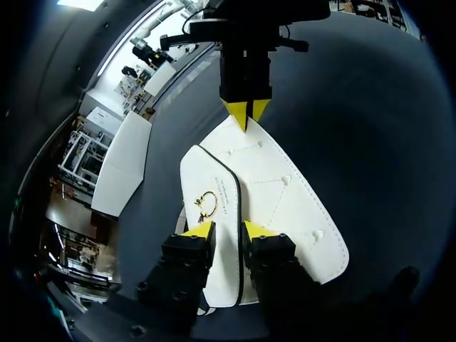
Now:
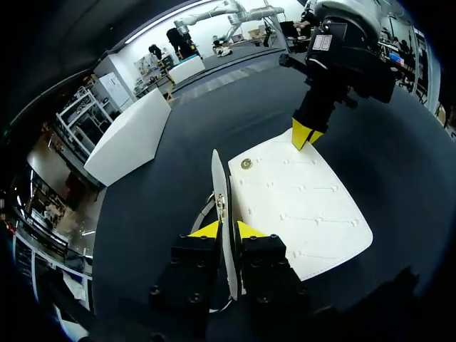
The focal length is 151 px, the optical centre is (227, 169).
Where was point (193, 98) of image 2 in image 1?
[168, 106]
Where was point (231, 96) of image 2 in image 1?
[197, 91]
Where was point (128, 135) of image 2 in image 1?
[113, 168]
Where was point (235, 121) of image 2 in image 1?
[200, 117]
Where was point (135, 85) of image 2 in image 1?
[123, 109]
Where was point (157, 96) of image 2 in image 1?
[133, 117]
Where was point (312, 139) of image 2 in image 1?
[256, 112]
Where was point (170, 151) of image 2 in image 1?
[154, 168]
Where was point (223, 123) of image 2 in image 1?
[190, 124]
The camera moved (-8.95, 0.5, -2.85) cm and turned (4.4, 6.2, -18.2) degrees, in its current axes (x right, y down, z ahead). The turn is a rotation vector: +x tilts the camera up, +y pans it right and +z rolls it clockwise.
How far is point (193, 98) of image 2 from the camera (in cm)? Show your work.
In image 1: (168, 106)
Lens distortion: too large to triangulate
Estimated depth ≈ 67.6 cm
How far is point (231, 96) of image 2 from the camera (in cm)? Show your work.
In image 1: (197, 91)
Lens distortion: too large to triangulate
Estimated depth ≈ 51.6 cm
